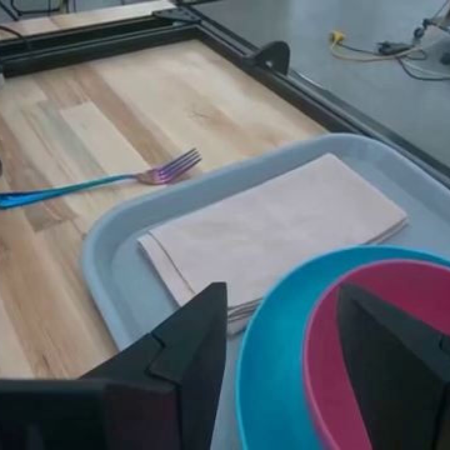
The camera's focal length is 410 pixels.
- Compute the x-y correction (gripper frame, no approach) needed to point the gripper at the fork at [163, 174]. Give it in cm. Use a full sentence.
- It's 9.7 cm to the left and 4.3 cm down in the gripper's frame.
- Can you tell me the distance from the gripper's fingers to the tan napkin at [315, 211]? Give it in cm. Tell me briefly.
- Something like 30.4 cm.
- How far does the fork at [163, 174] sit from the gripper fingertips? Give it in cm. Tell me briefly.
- approx 34.1 cm
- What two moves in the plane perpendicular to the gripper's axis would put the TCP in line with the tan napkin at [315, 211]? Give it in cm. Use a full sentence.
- It's 5.9 cm to the right and 7.3 cm down in the gripper's frame.
